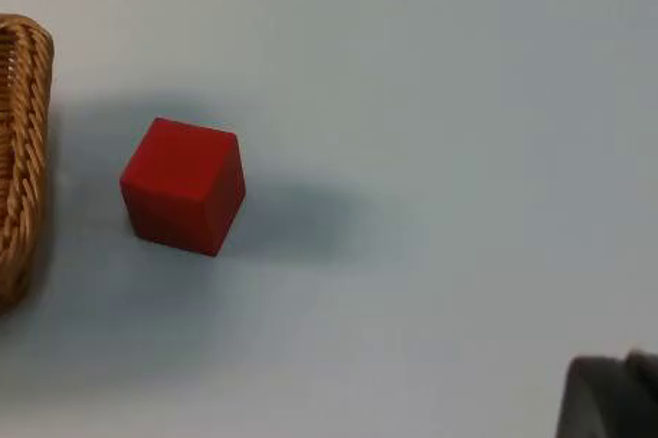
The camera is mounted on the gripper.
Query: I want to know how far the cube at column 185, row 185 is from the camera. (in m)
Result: Approximately 0.46 m.
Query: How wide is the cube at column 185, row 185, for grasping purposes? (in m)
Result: Approximately 0.07 m.
